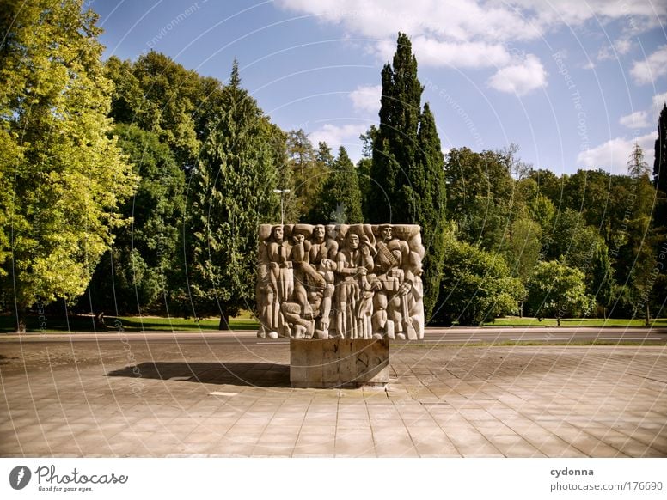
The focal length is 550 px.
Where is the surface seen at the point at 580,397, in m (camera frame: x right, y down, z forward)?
(4.75, 2.83, 10.52)

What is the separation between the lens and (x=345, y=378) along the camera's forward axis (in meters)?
12.0

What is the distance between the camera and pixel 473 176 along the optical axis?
4385cm

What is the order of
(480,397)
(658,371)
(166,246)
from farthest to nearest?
(166,246) → (658,371) → (480,397)

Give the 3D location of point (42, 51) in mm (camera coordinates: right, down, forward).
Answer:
(-7107, -4840, 13447)

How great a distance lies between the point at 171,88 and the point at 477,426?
3166 centimetres

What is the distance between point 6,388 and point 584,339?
71.8 feet

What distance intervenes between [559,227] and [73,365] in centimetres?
4292

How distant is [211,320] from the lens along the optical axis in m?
37.7

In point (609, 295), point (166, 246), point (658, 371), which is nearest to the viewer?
point (658, 371)

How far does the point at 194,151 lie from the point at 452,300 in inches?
695

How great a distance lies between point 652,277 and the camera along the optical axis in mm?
18980

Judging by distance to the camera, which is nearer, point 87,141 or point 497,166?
point 87,141

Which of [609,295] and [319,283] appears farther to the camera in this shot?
[609,295]

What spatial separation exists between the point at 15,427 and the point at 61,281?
6.89 m

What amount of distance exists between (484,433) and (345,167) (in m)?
35.6

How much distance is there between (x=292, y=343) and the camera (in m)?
12.2

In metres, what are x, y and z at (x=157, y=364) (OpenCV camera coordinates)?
(-4.96, 3.24, 15.52)

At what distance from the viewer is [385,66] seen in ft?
91.4

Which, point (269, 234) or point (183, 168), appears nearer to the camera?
point (269, 234)

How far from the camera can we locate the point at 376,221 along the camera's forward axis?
28146mm

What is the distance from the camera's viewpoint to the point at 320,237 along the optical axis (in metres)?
11.9

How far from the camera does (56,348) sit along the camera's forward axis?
19.7 m
